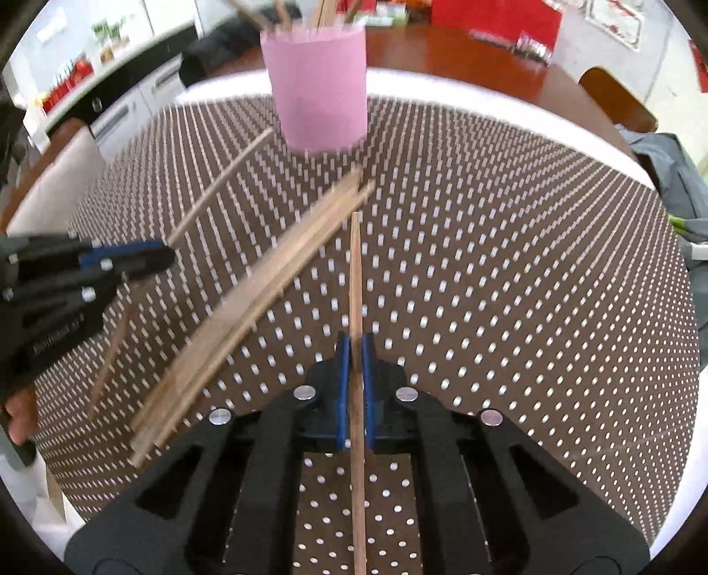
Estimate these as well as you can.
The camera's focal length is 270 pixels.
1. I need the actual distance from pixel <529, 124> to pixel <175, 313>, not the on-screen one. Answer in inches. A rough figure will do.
Around 16 in.
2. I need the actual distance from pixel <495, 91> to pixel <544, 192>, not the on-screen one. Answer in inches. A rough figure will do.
Around 8 in.
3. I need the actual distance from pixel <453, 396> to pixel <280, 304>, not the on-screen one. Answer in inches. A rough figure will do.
Around 4 in.
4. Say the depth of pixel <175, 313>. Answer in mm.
Around 158 mm.
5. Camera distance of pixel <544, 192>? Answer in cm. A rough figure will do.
Around 20 cm.
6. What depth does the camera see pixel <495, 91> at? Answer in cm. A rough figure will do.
Around 29 cm.
